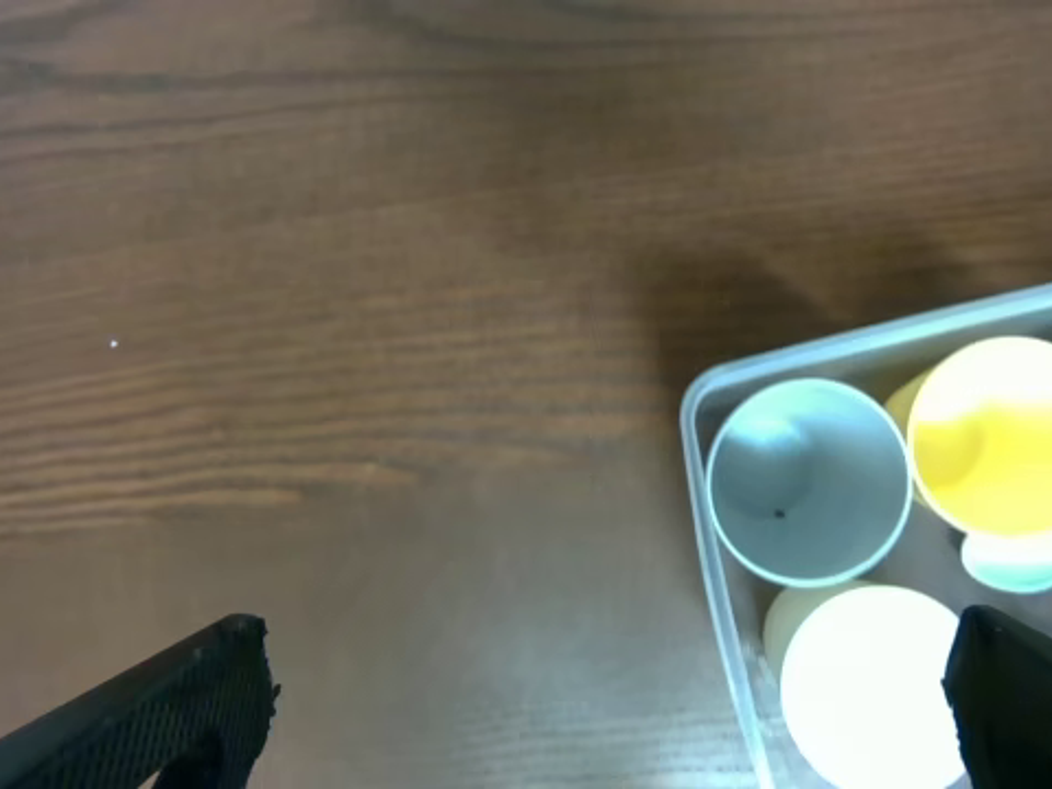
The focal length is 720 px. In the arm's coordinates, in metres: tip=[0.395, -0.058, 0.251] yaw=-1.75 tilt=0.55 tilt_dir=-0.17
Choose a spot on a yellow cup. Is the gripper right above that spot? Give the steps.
Yellow cup: pixel (1007, 415)
Spot straight below the gripper: (595, 513)
Gap right in the image ≈ 0.161 m
Gap up in the image ≈ 0.044 m
Image right, in the arm's axes = (cos(yaw), sin(yaw)) = (cos(-1.75), sin(-1.75)) = (-0.178, -0.984)
Image up, in the arm's axes = (-sin(yaw), cos(yaw)) = (0.984, -0.178)
Move = gap right × image right + gap up × image up = 0.161 × (-0.178, -0.984) + 0.044 × (0.984, -0.178) = (0.015, -0.166) m
Target = tip + move = (0.395, -0.058) + (0.015, -0.166) = (0.410, -0.224) m
Distance to move = √(0.015² + (-0.166)²) = 0.167 m
Lined up (within 0.02 m)? 0.167 ≥ 0.02, so no
